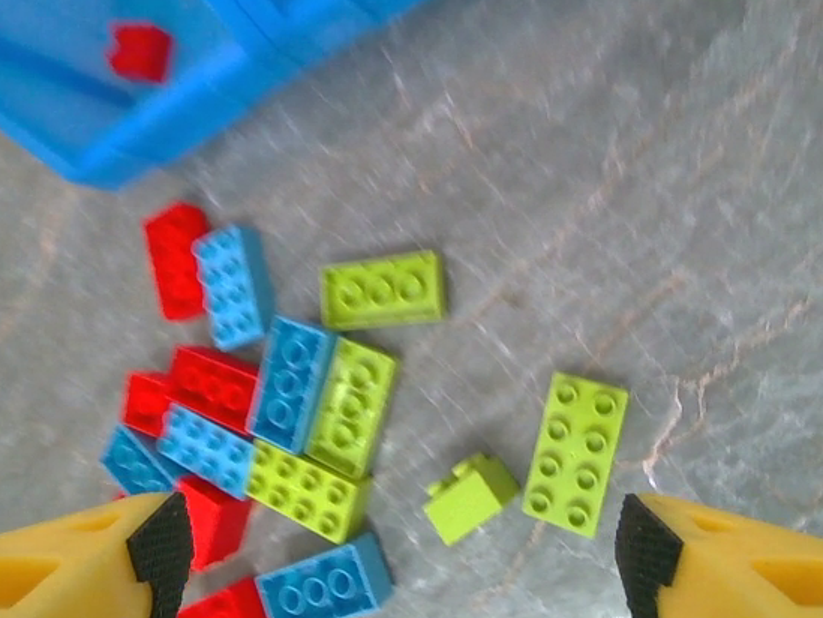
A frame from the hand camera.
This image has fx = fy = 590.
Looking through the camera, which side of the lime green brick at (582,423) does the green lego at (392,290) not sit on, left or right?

right

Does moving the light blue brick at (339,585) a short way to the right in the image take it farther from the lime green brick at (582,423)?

no

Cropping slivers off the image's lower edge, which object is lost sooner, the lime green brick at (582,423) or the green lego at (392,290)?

the lime green brick

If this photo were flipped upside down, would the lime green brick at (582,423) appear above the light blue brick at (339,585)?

no

